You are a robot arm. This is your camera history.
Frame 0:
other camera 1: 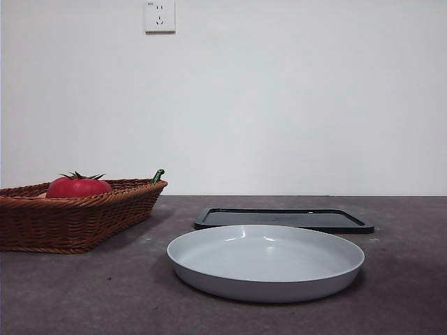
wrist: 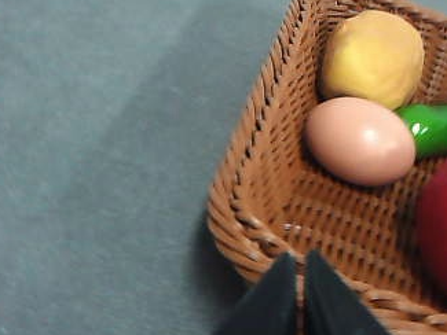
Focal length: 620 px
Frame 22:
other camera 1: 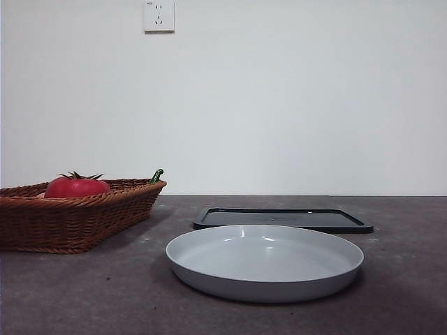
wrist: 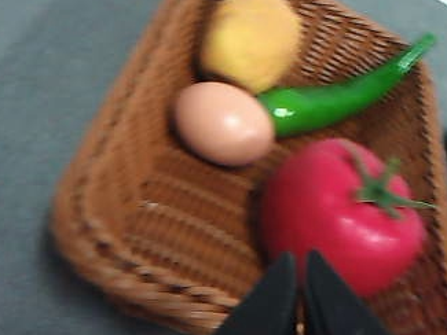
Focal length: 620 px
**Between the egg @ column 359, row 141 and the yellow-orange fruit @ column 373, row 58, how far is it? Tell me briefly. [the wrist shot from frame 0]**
It's about 6.2 cm.

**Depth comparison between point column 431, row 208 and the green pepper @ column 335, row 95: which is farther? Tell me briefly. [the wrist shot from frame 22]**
That would be the green pepper @ column 335, row 95.

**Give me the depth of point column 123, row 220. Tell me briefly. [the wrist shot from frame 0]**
Close to 28.1 cm.

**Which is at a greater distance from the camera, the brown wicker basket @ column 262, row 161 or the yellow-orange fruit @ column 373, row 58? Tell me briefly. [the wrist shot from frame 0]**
The more distant is the yellow-orange fruit.

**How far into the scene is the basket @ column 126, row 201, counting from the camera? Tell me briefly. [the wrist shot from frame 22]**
31.1 cm or so.

